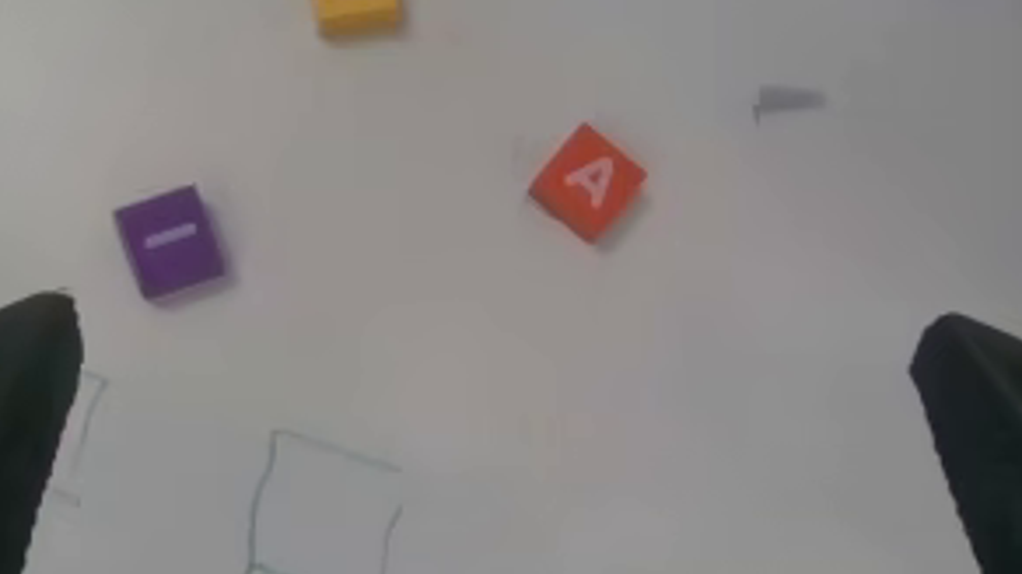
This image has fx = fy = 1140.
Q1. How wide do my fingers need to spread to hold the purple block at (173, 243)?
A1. 2.9 cm

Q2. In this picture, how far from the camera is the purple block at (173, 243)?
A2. 38.4 cm

